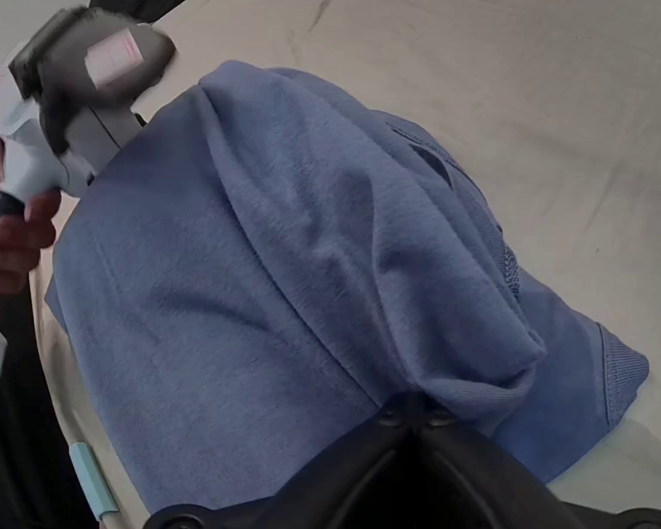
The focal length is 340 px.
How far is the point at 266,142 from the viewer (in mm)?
144

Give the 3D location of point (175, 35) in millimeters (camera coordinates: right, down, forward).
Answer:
(-288, -367, 456)

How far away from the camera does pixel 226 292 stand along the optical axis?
0.481ft

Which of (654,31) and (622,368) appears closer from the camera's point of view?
(622,368)

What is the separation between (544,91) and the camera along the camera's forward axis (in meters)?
0.14

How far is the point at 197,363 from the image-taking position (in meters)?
0.14

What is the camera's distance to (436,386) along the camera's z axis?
0.09m

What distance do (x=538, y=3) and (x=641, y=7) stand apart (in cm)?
10.9

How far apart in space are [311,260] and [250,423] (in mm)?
72

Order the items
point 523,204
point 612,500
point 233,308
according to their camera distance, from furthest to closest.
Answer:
point 233,308
point 523,204
point 612,500

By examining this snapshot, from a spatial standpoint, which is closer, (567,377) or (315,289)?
(567,377)

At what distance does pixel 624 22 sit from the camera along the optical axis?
145 mm

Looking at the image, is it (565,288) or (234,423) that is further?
(234,423)

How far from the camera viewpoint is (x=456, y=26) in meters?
0.20

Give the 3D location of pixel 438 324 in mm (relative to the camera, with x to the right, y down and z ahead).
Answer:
(33, 19, 101)

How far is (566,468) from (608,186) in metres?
0.12

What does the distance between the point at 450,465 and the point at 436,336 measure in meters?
0.04

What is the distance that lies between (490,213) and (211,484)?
0.17 meters

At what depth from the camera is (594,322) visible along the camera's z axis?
9.2 centimetres

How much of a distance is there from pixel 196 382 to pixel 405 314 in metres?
0.10

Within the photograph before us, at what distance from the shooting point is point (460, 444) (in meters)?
0.07

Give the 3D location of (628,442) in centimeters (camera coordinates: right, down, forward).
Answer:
(9.7, 6.5, 7.3)

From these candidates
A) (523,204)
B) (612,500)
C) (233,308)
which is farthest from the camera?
(233,308)
